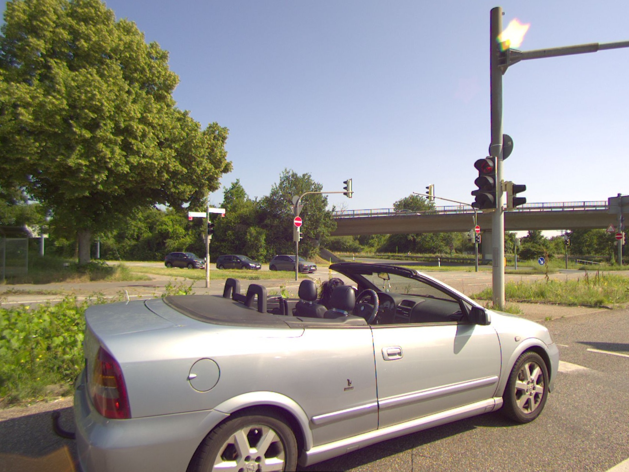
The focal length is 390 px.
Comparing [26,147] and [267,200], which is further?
[267,200]

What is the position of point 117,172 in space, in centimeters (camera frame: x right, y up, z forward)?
(-900, 278, 1759)

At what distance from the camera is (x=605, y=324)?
7.29 meters

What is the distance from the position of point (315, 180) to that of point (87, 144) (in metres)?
37.6

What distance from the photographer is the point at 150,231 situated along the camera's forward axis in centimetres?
5510

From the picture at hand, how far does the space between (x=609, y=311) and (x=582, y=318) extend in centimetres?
146

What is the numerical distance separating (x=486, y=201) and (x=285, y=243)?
41.3 metres

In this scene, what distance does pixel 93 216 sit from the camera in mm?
21238

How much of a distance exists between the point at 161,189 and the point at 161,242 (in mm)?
35015

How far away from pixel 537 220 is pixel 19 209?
59.8 metres

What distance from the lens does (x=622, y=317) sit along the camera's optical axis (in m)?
7.94

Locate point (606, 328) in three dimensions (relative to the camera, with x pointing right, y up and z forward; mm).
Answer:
(5188, -1580, 6953)

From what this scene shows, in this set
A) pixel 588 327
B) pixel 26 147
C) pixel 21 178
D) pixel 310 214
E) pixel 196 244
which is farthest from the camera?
pixel 196 244

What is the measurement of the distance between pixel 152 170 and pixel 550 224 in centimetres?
5600

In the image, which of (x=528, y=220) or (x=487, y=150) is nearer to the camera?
(x=487, y=150)

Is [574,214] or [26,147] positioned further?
[574,214]

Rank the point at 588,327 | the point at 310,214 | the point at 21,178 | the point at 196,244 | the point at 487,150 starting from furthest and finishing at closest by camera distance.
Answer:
1. the point at 196,244
2. the point at 310,214
3. the point at 21,178
4. the point at 487,150
5. the point at 588,327

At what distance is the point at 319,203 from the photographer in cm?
5018

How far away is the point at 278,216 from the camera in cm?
5137

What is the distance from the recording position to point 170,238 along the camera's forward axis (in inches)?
2049

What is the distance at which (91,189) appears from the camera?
20.8 metres

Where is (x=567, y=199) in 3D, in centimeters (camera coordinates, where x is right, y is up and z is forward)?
(3293, 455, 5093)

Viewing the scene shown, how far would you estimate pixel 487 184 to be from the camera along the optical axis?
8.68 metres
